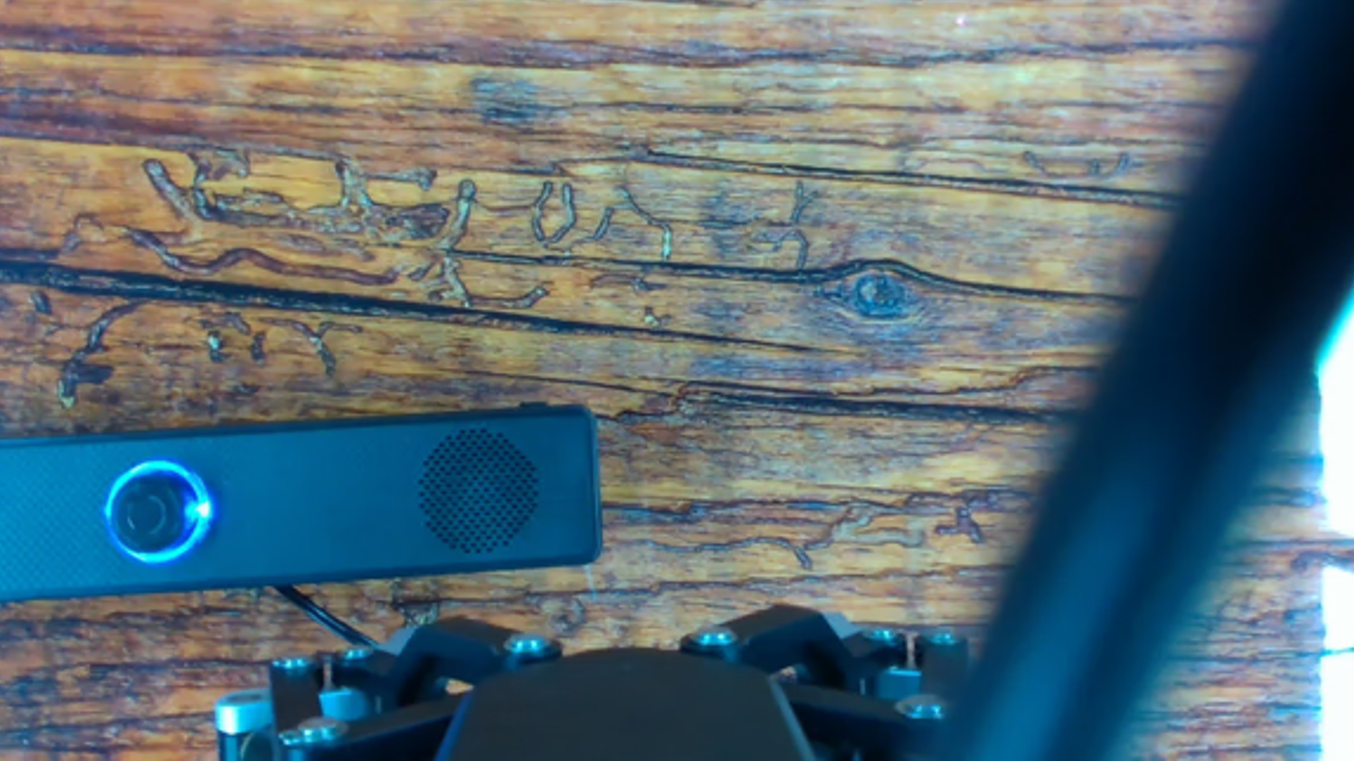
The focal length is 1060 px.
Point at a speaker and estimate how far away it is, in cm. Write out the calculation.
Location: (258, 504)
Opposite edges: (223, 428), (233, 583)
Size in the image = sqrt((233 - 223)**2 + (583 - 428)**2) = 155 px
Actual size ~ 5.7 cm
Depth = focal length * actual size / size in the image = 1060 * 5.7 / 155 = 39.0 cm
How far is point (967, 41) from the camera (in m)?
0.447
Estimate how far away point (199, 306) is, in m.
0.444
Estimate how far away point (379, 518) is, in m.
0.390
